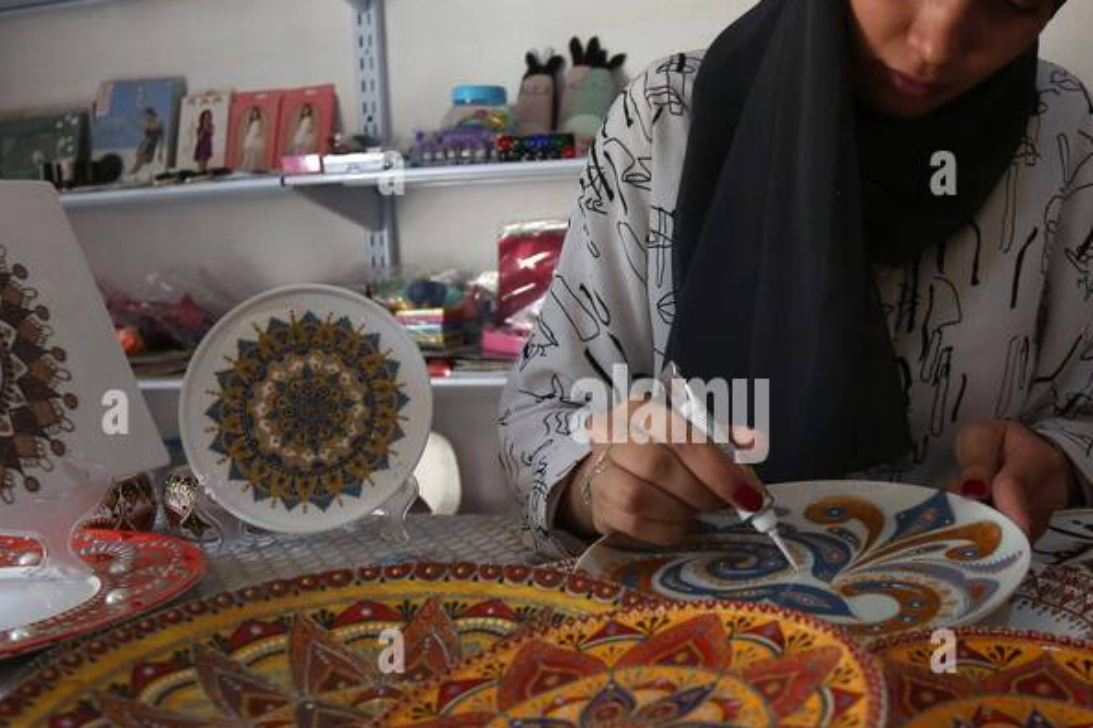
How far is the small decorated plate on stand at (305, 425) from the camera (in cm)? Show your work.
Edge pixels: (178, 409), (433, 409)
Physical size: about 24.3 cm
Apparent size = 433 - 178 = 255 px
Focal length: about 1230 px
Distance = focal length * physical size / apparent size = 1230 * 24.3 / 255 = 117.2 cm
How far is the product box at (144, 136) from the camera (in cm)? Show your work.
Edge pixels: (138, 77), (138, 182)
Physical size: about 24.0 cm
Apparent size = 182 - 77 = 105 px
Distance = focal length * physical size / apparent size = 1230 * 24.0 / 105 = 281.1 cm
